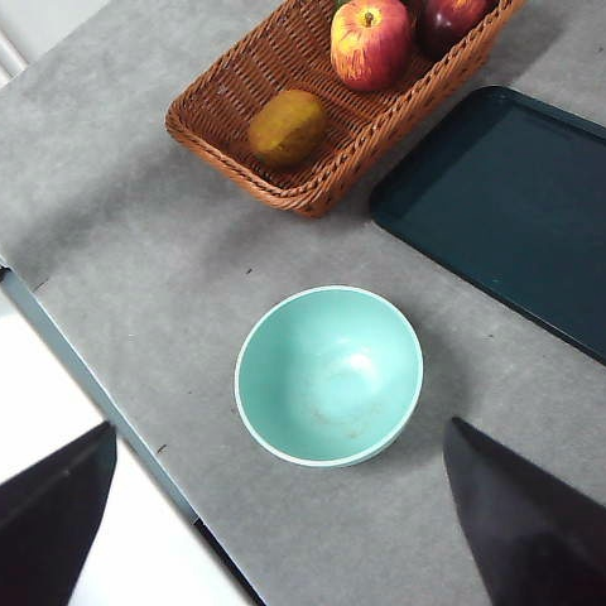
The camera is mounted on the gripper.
Check the distance from my fingertips to the yellowish fruit. Give it in millimetres. Just the number.
388
How much reach is still needed along the approach axis to get level with the mint-green bowl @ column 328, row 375? Give it in millimetres. Just the number.
259
Would the gripper still be short of the white ledge after advancing 200mm in the direction it points? Write 1 for yes and 0 for no.
1
Should the end effector go left or right so it's aligned with the white ledge?
left
how far sideways is the flat dark teal tray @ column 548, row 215 from the tool tip
Give it in millimetres. Just the number. Use signs: + is right.
+195
Compute the depth of the flat dark teal tray in camera coordinates. Give it in millimetres. Just the number.
417
Whether the mint-green bowl is to the gripper's right. Write 1 for yes and 0 for no.
1
